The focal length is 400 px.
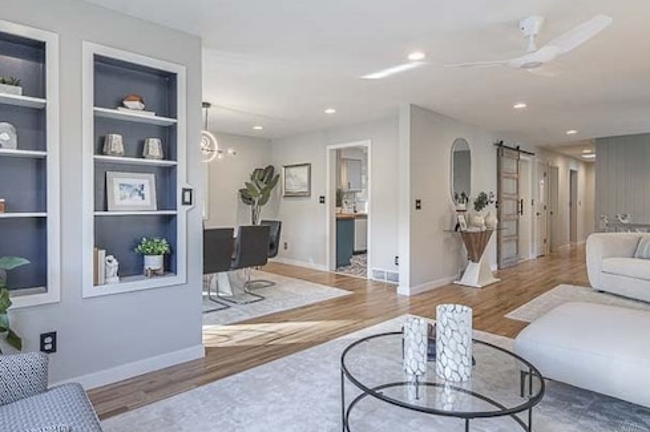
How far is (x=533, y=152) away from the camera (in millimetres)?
8382

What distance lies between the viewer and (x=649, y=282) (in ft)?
15.1

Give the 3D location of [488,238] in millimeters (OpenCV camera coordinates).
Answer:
(2257, 313, 5630)

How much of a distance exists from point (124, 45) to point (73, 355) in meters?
2.02

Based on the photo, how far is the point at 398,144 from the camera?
5839 mm

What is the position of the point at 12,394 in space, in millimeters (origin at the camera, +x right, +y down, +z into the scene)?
(-1135, 646, 1436)

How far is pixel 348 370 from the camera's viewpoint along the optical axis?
77.6 inches

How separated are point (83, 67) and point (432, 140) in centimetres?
420

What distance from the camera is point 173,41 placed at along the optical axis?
289 centimetres

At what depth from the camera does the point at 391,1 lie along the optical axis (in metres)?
2.50

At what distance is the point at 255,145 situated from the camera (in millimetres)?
7592

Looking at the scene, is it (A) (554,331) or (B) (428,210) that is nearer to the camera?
(A) (554,331)

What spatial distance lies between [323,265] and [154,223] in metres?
4.15

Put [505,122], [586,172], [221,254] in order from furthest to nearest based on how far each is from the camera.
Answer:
[586,172] > [505,122] > [221,254]

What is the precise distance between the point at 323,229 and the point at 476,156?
108 inches

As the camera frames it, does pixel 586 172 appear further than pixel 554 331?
Yes

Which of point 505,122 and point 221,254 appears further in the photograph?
point 505,122

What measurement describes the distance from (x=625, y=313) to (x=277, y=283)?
408cm

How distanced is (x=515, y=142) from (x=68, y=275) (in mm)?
7456

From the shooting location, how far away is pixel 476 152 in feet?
21.3

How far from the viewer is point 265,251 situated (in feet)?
16.3

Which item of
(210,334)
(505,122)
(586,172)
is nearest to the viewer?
(210,334)

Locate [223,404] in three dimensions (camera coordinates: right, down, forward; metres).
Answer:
(-0.58, 1.08, 2.30)
